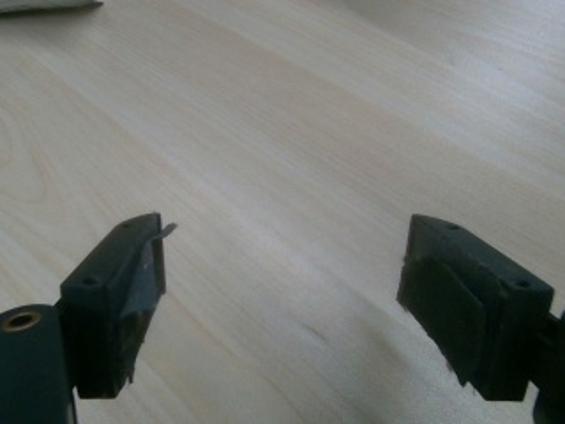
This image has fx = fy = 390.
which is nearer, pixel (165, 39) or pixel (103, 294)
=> Pixel (103, 294).
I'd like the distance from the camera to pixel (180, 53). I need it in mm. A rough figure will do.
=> 196 mm.
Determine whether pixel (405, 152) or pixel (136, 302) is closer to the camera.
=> Pixel (136, 302).
